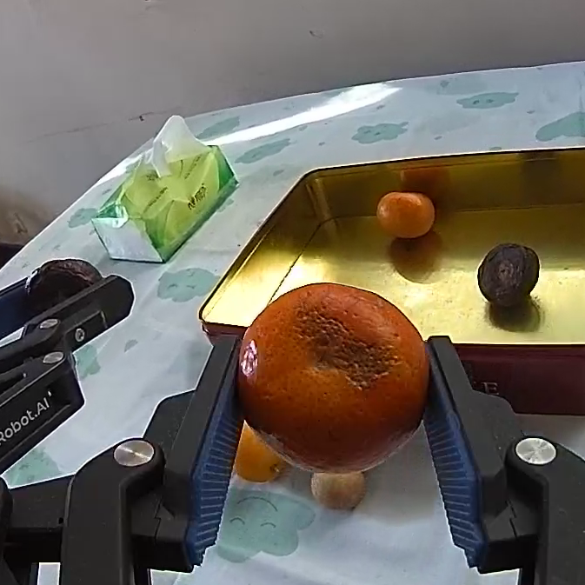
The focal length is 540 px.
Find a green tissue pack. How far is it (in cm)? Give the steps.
Location: (182, 177)
Opposite edges: (115, 258), (209, 145)
Size in pixels = √((209 - 115)² + (258 - 145)²) = 147 px
Real size ≈ 15.2 cm
Depth = focal length × real size / size in pixels = 540 × 15.2 / 147 = 55.8 cm
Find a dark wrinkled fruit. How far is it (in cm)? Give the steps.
Location: (510, 268)
Opposite edges: (492, 304), (522, 245)
Size in pixels = √((522 - 492)² + (304 - 245)²) = 66 px
Real size ≈ 3.9 cm
Depth = focal length × real size / size in pixels = 540 × 3.9 / 66 = 31.9 cm
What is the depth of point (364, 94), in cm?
68.7
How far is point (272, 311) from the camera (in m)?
0.11
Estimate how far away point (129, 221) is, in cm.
48.0
